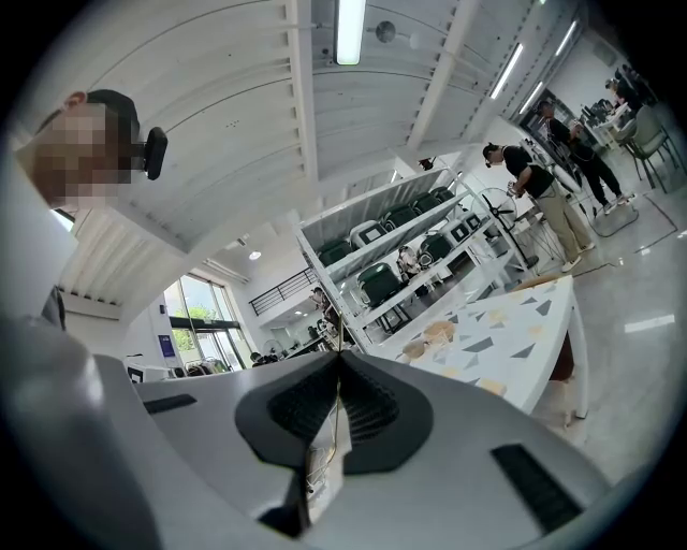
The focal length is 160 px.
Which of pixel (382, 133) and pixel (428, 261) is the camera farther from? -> Pixel (382, 133)
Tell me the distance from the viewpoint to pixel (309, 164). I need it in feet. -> Approximately 5.6 ft
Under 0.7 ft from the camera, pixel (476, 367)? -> No
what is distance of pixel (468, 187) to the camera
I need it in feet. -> Approximately 5.0 ft
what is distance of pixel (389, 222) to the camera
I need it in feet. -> Approximately 4.6 ft
